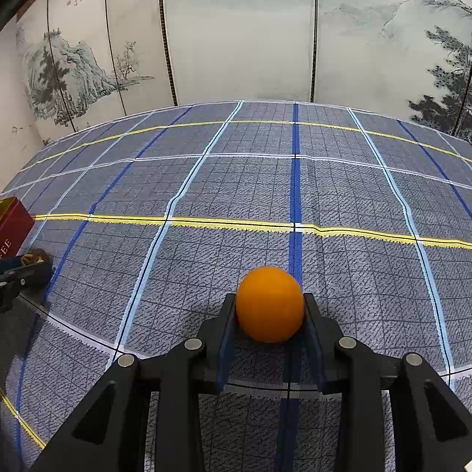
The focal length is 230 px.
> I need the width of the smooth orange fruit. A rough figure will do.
0.03 m
